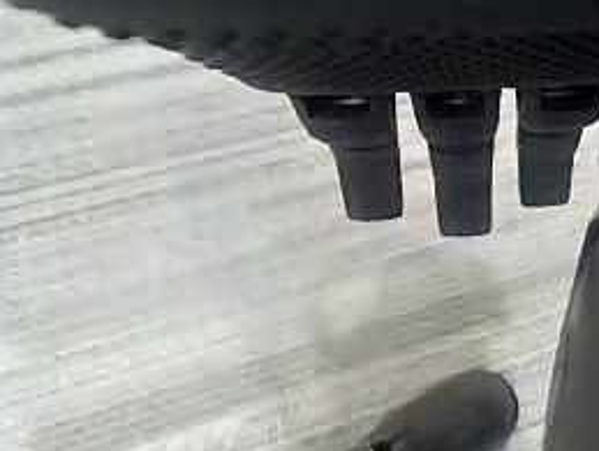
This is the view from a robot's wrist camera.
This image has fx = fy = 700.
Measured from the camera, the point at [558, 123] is 4.4 in away.
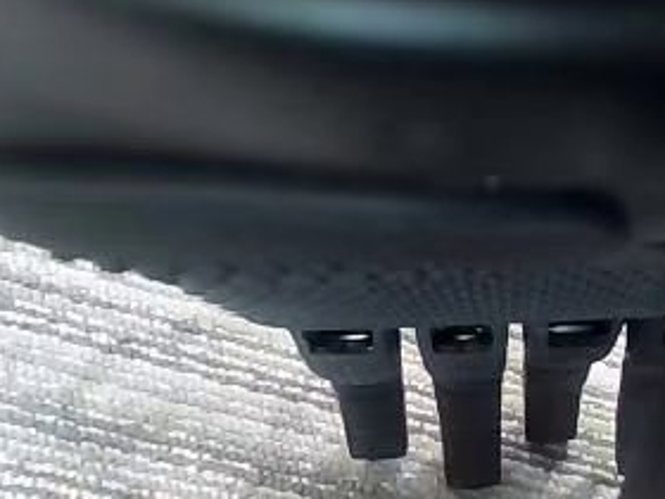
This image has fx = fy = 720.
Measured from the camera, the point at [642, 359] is 4.3 in away.
